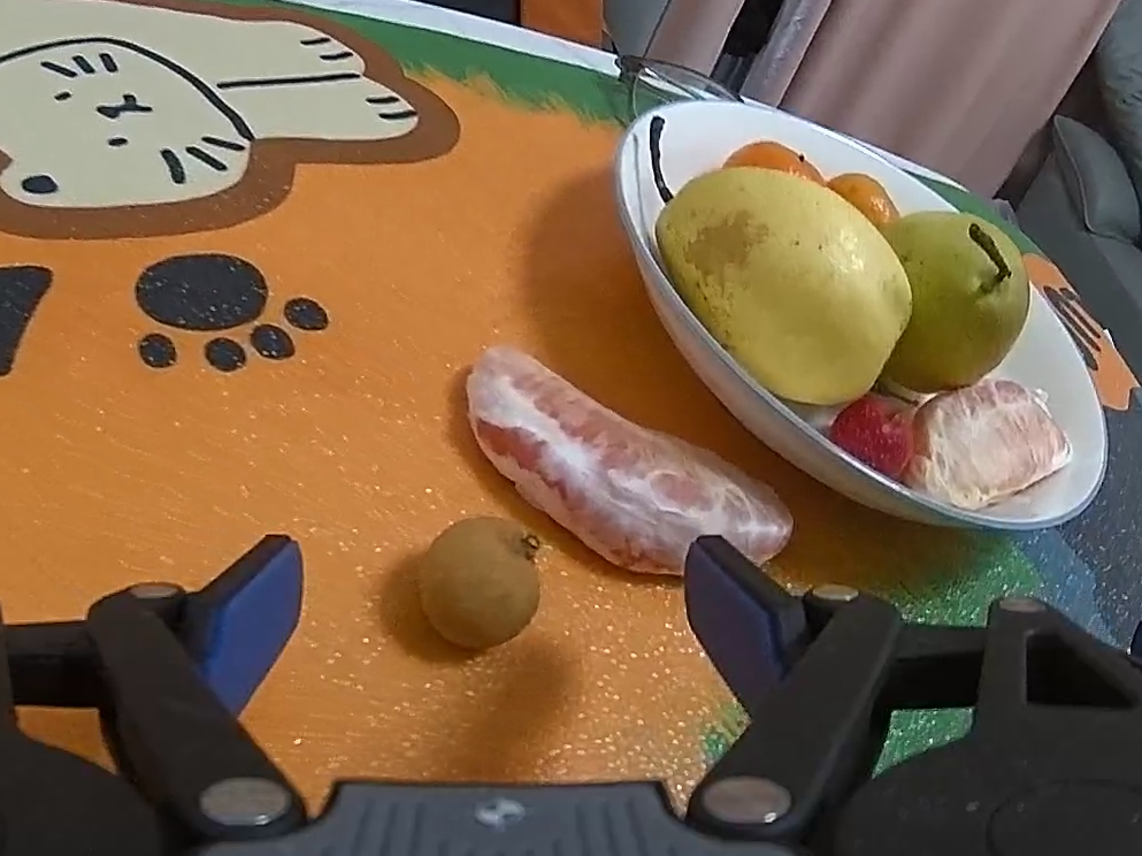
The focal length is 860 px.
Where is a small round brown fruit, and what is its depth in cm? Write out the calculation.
Position in the image: (476, 574)
Endpoints: (417, 581), (538, 584)
Size in the image = √((538 - 417)² + (584 - 581)²) = 121 px
True size ≈ 2.5 cm
Depth = focal length · true size / size in the image = 860 · 2.5 / 121 = 17.8 cm
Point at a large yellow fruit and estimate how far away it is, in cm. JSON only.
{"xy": [789, 279], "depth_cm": 22.1}
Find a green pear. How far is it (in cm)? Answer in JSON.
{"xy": [967, 279], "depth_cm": 22.8}
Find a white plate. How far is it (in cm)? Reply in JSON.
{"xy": [699, 132], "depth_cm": 31.0}
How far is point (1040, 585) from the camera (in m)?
0.245
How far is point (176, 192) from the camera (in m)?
0.254
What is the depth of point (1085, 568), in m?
0.259
